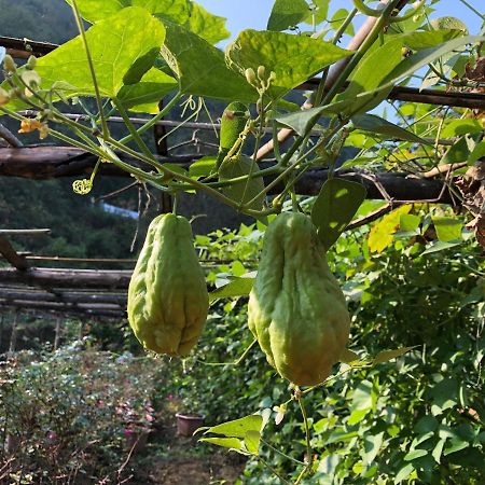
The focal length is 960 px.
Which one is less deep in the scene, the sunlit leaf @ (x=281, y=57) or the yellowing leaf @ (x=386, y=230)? The sunlit leaf
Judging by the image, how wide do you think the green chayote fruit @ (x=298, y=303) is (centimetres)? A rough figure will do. 7 cm
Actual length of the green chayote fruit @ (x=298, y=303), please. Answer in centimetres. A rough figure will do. 13 cm
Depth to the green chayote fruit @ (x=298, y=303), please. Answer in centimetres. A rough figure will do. 73 cm
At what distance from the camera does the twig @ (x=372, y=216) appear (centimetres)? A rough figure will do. 165 cm
